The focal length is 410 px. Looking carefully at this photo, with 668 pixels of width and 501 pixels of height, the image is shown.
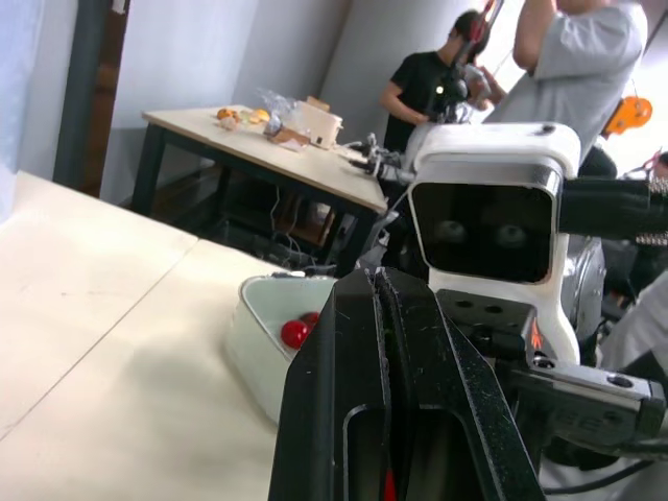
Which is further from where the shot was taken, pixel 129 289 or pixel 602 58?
pixel 602 58

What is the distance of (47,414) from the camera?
28.0 centimetres

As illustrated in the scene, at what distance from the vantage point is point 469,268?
0.464ft

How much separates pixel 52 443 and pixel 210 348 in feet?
0.498

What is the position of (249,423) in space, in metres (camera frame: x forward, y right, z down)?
(0.334, -0.069, 0.139)

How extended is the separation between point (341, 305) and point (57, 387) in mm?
319

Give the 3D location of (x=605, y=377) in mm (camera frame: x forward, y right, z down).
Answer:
(121, 80, 37)

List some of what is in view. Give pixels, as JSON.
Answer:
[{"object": "clear bowl", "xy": [252, 355]}]

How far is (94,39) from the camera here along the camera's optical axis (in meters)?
1.030

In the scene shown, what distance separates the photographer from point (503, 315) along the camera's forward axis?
13.6 cm

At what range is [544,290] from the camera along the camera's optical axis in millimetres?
136

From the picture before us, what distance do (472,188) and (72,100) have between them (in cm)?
123.6

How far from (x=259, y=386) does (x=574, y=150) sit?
0.961 feet

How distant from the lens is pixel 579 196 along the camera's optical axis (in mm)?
116

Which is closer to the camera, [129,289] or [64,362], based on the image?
[64,362]

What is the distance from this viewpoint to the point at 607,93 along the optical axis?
102.7 cm

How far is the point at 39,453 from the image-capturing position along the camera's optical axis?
25.5 centimetres

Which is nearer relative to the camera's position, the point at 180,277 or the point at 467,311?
the point at 467,311
